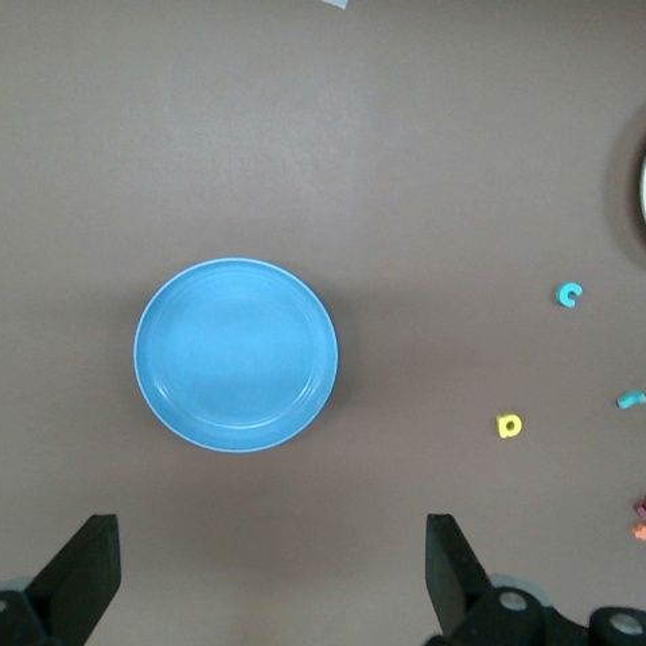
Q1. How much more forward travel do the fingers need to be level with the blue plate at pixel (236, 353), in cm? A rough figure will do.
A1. 37 cm.

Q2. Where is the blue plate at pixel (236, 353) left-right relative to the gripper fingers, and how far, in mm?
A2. Left by 62 mm.

